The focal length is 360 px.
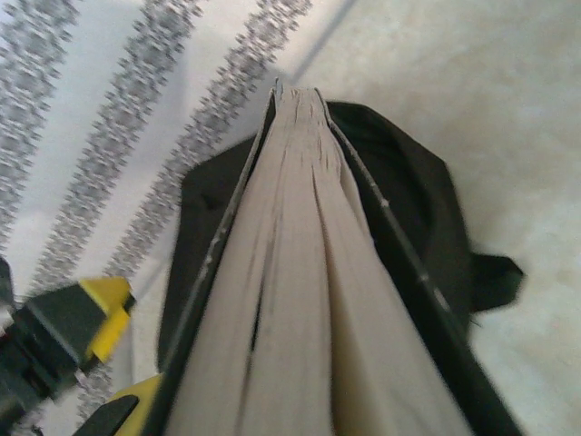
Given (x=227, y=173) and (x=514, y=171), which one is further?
(x=227, y=173)

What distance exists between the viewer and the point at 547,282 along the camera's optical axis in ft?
0.861

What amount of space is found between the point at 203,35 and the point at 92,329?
44.2cm

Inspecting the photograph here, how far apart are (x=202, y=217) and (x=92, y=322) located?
24.1cm

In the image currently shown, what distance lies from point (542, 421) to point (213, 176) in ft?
1.369

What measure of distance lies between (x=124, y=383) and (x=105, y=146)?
0.595m

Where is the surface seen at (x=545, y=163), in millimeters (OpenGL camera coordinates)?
(202, 46, -280)

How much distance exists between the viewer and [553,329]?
0.254 m

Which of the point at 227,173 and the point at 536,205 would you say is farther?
the point at 227,173

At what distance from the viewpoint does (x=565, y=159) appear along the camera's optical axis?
0.271 metres

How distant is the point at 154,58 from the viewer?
1.736ft

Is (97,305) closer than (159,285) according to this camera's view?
Yes

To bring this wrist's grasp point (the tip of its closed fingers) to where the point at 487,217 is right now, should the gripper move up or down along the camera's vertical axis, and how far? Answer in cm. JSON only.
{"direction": "up", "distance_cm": 3.9}

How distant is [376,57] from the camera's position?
1.481 feet

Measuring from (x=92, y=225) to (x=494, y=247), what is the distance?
2.397 ft

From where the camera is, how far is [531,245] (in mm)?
276

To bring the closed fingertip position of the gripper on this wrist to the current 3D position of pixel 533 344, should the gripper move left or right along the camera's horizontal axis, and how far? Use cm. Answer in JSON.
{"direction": "right", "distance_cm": 17.8}

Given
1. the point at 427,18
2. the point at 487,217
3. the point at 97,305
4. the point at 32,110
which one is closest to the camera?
the point at 97,305

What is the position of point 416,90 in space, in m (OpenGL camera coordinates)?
(0.139, 0.145, -0.393)

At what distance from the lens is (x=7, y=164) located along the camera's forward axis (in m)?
0.587

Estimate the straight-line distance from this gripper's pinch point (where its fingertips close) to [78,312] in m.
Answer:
0.228

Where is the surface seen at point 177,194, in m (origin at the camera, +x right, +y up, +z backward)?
(-0.234, 0.056, -0.738)

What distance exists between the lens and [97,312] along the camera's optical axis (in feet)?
0.864

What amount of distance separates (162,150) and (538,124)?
0.568m

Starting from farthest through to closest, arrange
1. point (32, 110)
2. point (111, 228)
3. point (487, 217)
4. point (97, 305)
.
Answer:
point (111, 228) > point (32, 110) > point (487, 217) > point (97, 305)

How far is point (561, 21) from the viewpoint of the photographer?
294 millimetres

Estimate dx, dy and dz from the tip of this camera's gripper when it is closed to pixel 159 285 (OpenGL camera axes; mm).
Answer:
(-315, -117, -760)
